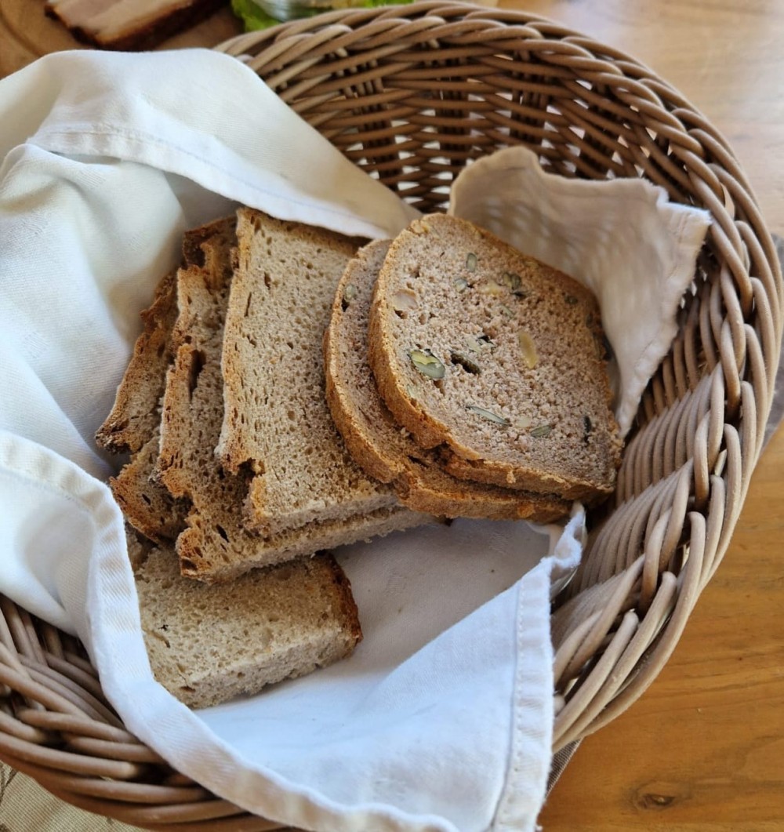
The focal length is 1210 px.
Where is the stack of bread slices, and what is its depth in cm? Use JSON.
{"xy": [338, 428], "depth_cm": 41.8}
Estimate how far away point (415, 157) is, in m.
0.493
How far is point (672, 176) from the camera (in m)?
0.426
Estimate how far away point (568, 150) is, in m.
0.467
